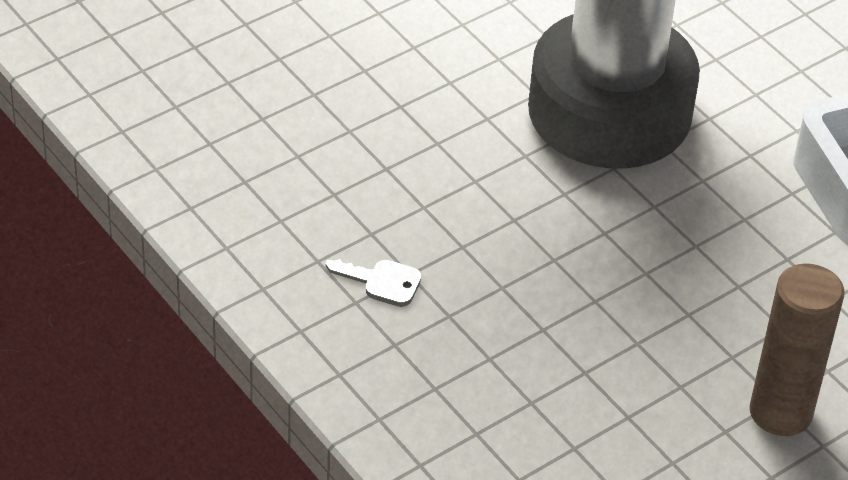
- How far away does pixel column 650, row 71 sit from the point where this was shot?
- 105.3cm.
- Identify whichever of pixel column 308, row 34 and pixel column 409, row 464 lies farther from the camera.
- Pixel column 308, row 34.
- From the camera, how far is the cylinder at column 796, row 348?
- 93.9cm.
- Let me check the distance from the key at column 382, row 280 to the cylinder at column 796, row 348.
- 18.0cm.
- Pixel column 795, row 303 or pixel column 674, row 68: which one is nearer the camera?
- Pixel column 795, row 303.
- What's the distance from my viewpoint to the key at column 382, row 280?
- 102.1cm.
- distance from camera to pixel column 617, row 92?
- 105.6cm.
